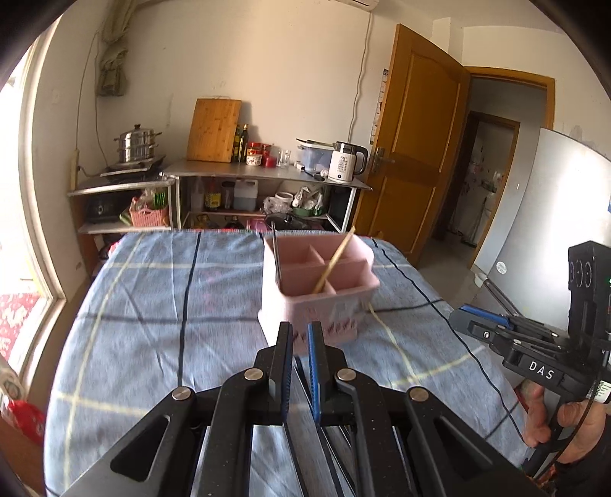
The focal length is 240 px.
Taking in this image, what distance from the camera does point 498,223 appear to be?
200.0cm

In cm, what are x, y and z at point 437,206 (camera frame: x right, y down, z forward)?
(113.0, -51.2, 168.8)

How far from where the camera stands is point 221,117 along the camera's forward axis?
4.013 ft

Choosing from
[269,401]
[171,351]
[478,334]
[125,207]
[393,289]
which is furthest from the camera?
[125,207]

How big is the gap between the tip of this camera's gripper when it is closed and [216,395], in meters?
0.07

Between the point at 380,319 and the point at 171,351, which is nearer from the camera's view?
the point at 171,351

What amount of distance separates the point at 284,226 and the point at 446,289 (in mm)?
1628

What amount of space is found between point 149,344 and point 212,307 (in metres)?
0.12

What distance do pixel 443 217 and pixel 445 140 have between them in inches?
69.35

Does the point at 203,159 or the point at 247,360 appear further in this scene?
the point at 203,159

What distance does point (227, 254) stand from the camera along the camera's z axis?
50.0 cm

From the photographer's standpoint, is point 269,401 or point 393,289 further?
point 393,289

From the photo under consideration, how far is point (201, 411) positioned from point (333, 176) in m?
1.37

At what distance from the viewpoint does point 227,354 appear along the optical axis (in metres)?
0.30

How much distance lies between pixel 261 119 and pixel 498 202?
267.2cm

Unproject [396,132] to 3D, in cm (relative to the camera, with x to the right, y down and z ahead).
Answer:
(61.2, -88.2, 125.4)

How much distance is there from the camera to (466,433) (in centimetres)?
4.3

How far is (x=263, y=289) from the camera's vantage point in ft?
1.11

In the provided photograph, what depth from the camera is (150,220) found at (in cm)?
107.5

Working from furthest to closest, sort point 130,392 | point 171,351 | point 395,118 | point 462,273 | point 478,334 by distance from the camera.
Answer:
point 462,273
point 395,118
point 171,351
point 130,392
point 478,334

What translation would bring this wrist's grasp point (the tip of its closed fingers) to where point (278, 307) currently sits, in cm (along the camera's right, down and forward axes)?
(-2.9, 1.3, 15.1)

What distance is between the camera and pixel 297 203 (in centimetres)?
159.0

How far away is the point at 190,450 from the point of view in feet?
0.16

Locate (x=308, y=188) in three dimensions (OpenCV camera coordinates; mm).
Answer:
(39, -521, 1480)

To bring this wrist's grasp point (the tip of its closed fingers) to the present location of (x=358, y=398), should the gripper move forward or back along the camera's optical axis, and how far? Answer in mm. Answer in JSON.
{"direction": "back", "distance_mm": 65}

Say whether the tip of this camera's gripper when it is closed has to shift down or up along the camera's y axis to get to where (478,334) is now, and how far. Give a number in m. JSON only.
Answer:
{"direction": "down", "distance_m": 0.019}

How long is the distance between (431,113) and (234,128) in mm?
1357
